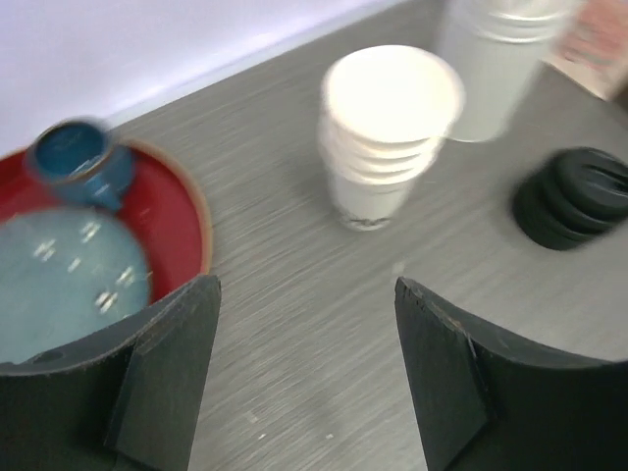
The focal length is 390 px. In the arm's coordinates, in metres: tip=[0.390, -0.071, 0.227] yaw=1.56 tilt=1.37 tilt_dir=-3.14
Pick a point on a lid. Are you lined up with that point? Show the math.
Lid: pixel (389, 93)
Spot straight below the gripper: (318, 371)
Gap right in the image ~ 0.054 m
Gap up in the image ~ 0.162 m
Image right, in the arm's axes = (cos(yaw), sin(yaw)) = (cos(1.56), sin(1.56)) = (0.011, 1.000)
Image up, in the arm's axes = (-sin(yaw), cos(yaw)) = (-1.000, 0.011)
Move = gap right * image right + gap up * image up = 0.054 * (0.011, 1.000) + 0.162 * (-1.000, 0.011) = (-0.161, 0.056) m
Target = tip + move = (0.390, -0.071) + (-0.161, 0.056) = (0.229, -0.015) m
Distance to move = sqrt((-0.161)**2 + 0.056**2) = 0.170 m
Lined up (within 0.02 m)? 0.170 >= 0.02, so no
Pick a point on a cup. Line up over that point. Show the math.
Cup: pixel (77, 159)
Spot straight below the gripper: (318, 371)
Gap right in the image ~ -0.238 m
Gap up in the image ~ 0.194 m
Image right, in the arm's axes = (cos(yaw), sin(yaw)) = (cos(1.56), sin(1.56)) = (0.011, 1.000)
Image up, in the arm's axes = (-sin(yaw), cos(yaw)) = (-1.000, 0.011)
Move = gap right * image right + gap up * image up = -0.238 * (0.011, 1.000) + 0.194 * (-1.000, 0.011) = (-0.197, -0.236) m
Target = tip + move = (0.390, -0.071) + (-0.197, -0.236) = (0.193, -0.307) m
Distance to move = sqrt((-0.197)**2 + (-0.236)**2) = 0.307 m
Lined up to begin with (within 0.02 m)? 0.307 >= 0.02, so no
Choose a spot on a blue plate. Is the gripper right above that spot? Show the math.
Blue plate: pixel (75, 275)
Spot straight below the gripper: (318, 371)
Gap right in the image ~ -0.227 m
Gap up in the image ~ 0.083 m
Image right, in the arm's axes = (cos(yaw), sin(yaw)) = (cos(1.56), sin(1.56)) = (0.011, 1.000)
Image up, in the arm's axes = (-sin(yaw), cos(yaw)) = (-1.000, 0.011)
Move = gap right * image right + gap up * image up = -0.227 * (0.011, 1.000) + 0.083 * (-1.000, 0.011) = (-0.085, -0.226) m
Target = tip + move = (0.390, -0.071) + (-0.085, -0.226) = (0.305, -0.297) m
Distance to move = sqrt((-0.085)**2 + (-0.226)**2) = 0.241 m
Lined up (within 0.02 m)? 0.241 >= 0.02, so no
